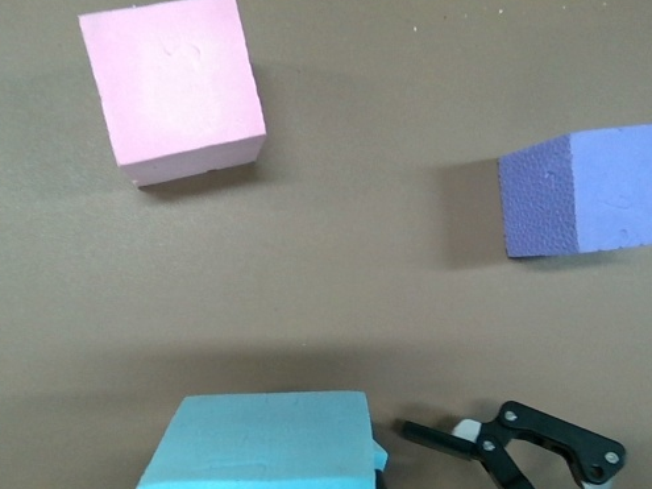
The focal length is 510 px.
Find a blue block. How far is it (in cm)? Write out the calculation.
Position in the image: (593, 190)
Edges: (584, 132), (596, 251)
Span in pixels = sqrt((596 - 584)^2 + (251 - 132)^2) = 120 px
Actual span: about 5.6 cm
Depth = focal length * actual span / span in pixels = 510 * 5.6 / 120 = 23.8 cm
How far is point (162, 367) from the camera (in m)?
0.266
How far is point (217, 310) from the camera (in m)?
0.270
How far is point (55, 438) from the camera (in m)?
0.259
